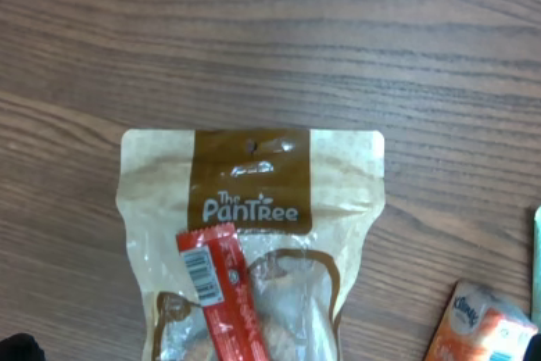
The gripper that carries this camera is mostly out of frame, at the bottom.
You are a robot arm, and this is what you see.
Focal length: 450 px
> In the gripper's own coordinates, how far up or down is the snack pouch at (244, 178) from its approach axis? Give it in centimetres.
Down by 3.1 centimeters
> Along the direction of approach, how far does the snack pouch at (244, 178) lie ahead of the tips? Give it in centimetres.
Approx. 16.9 centimeters
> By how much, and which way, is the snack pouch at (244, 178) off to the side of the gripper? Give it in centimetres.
Left by 1.7 centimeters
